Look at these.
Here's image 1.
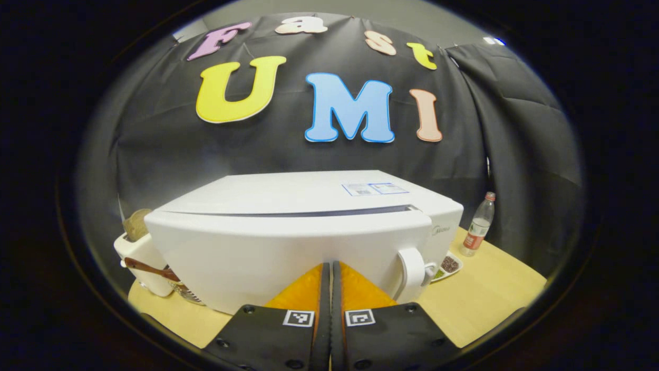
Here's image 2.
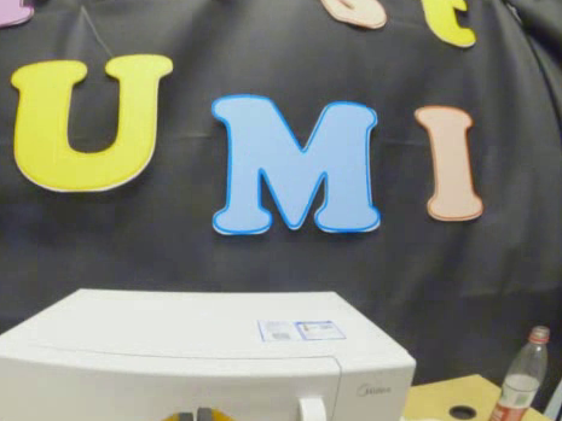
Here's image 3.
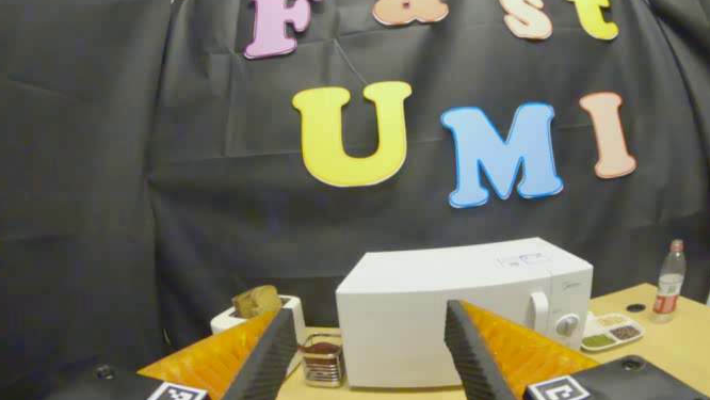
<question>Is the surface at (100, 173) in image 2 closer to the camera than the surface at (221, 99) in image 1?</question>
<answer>No</answer>
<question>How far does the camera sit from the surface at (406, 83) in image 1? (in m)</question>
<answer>0.614 m</answer>
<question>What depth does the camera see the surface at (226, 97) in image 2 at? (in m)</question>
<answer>0.799 m</answer>
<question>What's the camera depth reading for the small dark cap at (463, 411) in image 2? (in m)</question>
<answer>0.611 m</answer>
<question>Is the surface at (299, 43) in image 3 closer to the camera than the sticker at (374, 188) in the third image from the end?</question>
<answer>No</answer>
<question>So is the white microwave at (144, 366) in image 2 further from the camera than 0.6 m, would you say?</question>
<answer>No</answer>
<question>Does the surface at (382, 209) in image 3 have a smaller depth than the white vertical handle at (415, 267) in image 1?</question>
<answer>No</answer>
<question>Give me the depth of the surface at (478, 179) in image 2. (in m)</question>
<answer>0.934 m</answer>
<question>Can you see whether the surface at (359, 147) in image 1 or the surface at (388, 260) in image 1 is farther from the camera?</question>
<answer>The surface at (359, 147) in image 1</answer>
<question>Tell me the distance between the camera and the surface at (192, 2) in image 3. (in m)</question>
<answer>1.033 m</answer>
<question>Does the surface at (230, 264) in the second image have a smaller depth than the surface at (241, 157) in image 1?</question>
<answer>No</answer>
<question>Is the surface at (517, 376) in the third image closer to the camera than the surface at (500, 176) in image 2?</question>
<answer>Yes</answer>
